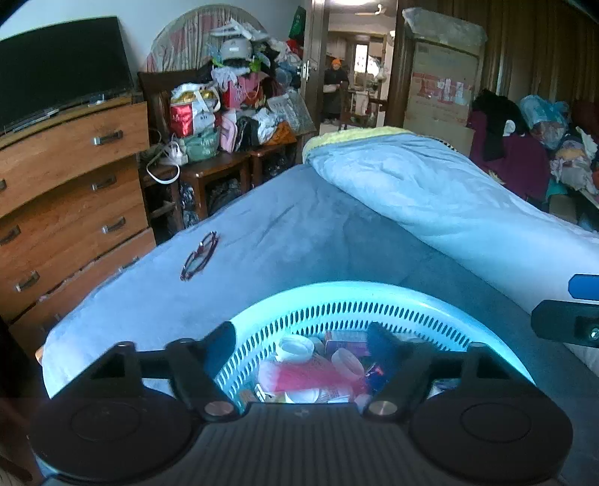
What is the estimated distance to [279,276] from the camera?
47.5cm

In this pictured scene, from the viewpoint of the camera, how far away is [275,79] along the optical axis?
1733mm

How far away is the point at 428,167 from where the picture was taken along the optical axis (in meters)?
0.740

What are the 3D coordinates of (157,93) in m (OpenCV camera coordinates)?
(-0.787, -0.874, 1.146)

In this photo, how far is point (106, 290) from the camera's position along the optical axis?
389 millimetres

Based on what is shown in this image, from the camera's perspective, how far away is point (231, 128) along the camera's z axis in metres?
1.381

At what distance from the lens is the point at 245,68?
1.372 meters

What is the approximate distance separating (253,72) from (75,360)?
1729 mm

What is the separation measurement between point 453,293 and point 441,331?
0.242 metres

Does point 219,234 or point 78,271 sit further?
point 78,271

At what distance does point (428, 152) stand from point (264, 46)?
1.491 meters

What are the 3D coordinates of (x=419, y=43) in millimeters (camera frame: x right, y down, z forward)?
(702, -1316, 1227)

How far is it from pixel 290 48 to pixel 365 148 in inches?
66.95

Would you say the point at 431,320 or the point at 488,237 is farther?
the point at 488,237

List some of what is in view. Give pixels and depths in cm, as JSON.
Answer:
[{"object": "light blue slotted basket", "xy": [355, 292], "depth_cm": 27.3}, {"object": "rolled blue quilt", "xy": [430, 194], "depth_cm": 64.2}, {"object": "wooden dresser", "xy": [72, 194], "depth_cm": 70.9}]

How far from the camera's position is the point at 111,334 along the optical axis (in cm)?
32.2

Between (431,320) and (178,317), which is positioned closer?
(431,320)

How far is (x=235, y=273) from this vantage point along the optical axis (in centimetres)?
46.8
